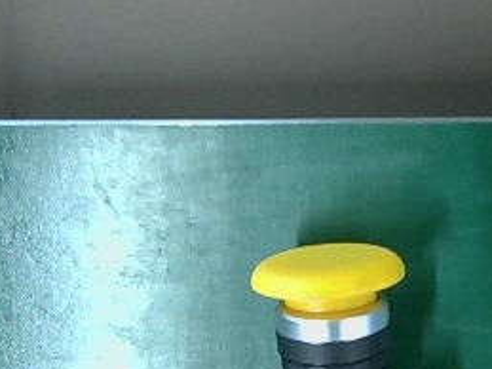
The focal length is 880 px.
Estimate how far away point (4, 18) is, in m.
0.325
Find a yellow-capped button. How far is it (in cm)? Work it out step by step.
Pixel: (333, 276)
Endpoints: (251, 278), (401, 278)
Size in pixels = 401 − 251 = 150 px
Real size ≈ 3.9 cm
Distance from the camera = focal length × real size ÷ size in pixels = 880 × 3.9 ÷ 150 = 22.9 cm
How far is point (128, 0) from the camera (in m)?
0.318
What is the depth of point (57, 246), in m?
0.257
